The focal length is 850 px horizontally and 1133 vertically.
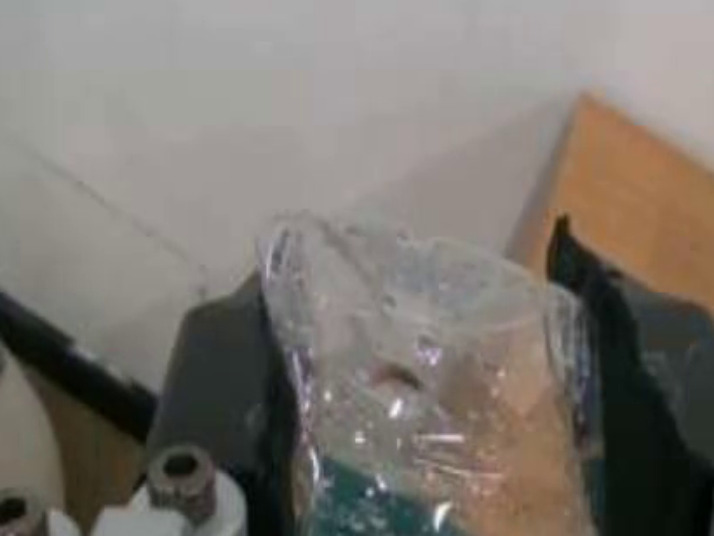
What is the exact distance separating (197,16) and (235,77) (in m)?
0.036

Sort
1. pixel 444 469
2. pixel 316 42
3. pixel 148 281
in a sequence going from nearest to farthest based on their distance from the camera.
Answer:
pixel 444 469, pixel 316 42, pixel 148 281

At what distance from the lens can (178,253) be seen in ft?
2.105

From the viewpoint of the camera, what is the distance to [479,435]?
0.336ft

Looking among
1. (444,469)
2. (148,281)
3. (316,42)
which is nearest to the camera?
(444,469)

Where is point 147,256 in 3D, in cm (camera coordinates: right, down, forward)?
(-16.3, -0.6, 65.7)

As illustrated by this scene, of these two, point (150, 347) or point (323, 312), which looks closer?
point (323, 312)

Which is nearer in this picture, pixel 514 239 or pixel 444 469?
pixel 444 469

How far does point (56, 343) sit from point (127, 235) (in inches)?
6.19

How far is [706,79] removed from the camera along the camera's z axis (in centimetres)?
41.3

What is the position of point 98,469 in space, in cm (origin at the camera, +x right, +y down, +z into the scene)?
(-23.3, 13.6, 75.7)

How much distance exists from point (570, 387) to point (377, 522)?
3.2 cm

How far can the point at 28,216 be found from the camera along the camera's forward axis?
2.267 feet

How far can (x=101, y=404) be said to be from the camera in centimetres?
77.2

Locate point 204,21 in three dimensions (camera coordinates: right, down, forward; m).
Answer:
(-0.093, -0.112, 0.520)

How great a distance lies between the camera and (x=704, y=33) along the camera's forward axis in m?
0.404

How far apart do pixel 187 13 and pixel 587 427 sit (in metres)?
0.453

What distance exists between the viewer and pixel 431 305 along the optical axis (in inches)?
4.35

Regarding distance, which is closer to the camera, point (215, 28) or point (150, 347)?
point (215, 28)

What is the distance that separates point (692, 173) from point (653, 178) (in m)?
0.025

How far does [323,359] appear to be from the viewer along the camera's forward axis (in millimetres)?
105

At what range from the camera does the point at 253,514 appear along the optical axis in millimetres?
89

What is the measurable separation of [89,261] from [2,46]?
0.146 metres
